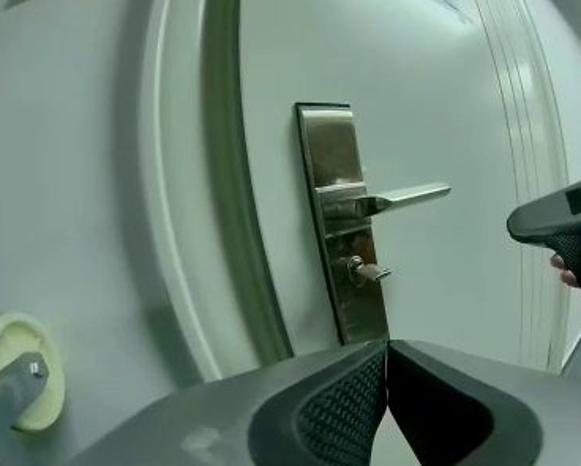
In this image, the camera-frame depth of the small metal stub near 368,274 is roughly 27.0 cm.
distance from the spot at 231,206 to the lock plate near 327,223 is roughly 10.4 cm
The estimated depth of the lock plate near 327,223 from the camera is 26.2 cm.
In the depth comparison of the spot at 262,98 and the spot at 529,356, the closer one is the spot at 262,98.
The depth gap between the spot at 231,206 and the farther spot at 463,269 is 6.3 cm.
